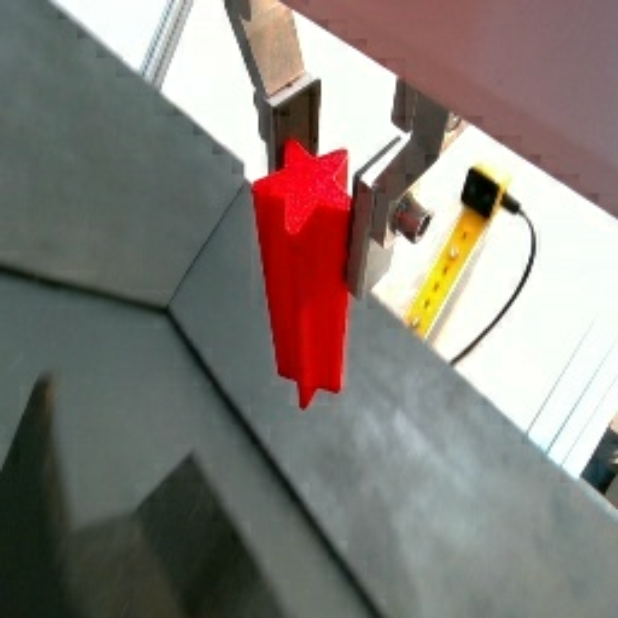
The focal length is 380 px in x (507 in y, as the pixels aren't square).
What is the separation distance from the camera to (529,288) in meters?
0.467

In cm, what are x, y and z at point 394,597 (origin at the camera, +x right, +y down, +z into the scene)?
(7.2, 16.5, 28.8)

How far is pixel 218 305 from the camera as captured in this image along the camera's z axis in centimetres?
44.5

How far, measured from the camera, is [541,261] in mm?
465

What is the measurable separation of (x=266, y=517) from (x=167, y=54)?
842 millimetres

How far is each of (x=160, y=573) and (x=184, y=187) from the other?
0.367 meters

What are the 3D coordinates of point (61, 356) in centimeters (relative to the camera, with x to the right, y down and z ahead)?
(-18.1, 2.5, 28.2)

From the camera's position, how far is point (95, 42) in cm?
39.2

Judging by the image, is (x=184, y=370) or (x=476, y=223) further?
(x=476, y=223)

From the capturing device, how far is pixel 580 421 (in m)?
0.393

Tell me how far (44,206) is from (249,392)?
0.742ft

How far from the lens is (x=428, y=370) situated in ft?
1.324

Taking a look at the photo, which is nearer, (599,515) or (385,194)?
(385,194)

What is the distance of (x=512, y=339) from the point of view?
46.9cm

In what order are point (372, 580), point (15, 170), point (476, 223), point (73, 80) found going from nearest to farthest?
1. point (372, 580)
2. point (15, 170)
3. point (73, 80)
4. point (476, 223)

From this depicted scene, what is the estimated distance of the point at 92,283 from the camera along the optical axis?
0.367 meters

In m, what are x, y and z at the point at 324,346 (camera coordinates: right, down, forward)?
(0.009, 0.011, 0.153)

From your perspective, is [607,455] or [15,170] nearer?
[15,170]

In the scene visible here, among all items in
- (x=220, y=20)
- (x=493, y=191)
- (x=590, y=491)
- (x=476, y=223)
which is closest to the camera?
(x=590, y=491)

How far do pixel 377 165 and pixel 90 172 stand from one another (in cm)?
36.1

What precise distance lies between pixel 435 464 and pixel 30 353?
33.6cm

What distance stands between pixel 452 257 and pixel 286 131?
15.57 inches

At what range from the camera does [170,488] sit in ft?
0.724
